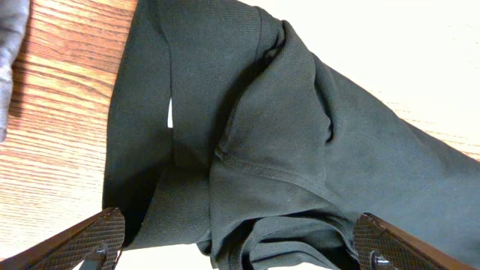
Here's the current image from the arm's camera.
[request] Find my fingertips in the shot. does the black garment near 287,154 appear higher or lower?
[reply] The black garment near 287,154 is higher in the shot.
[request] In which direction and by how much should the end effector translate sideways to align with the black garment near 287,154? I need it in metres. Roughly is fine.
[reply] From here, 0.03 m right.
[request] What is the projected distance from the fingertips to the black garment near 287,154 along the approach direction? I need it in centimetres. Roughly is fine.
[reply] About 7 cm.
